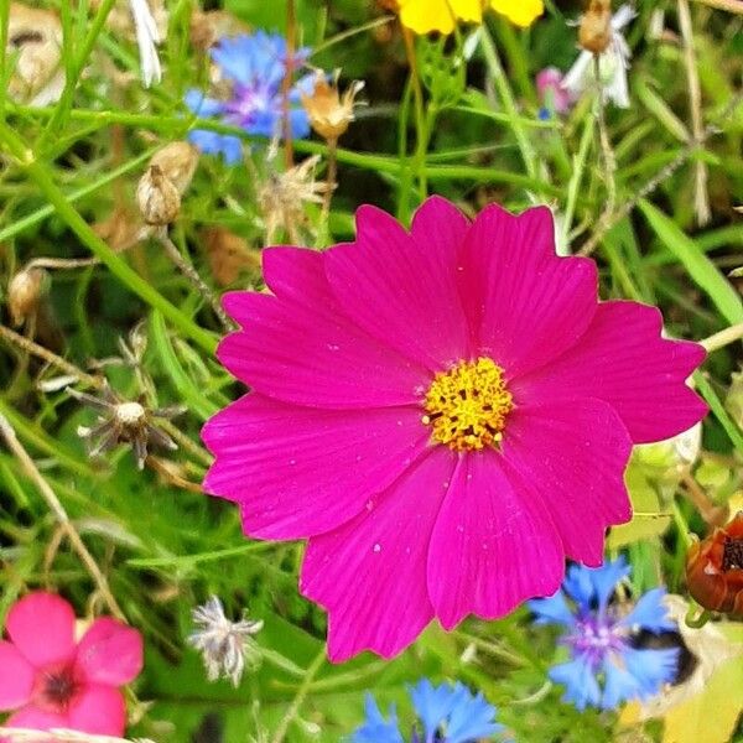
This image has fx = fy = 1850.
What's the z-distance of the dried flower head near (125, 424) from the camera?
0.278 meters

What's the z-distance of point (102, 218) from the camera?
0.365 meters

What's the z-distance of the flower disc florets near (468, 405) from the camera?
0.291 meters

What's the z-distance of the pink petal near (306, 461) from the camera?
0.286 meters

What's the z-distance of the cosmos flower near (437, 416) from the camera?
0.295 meters

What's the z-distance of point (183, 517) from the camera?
0.339 meters

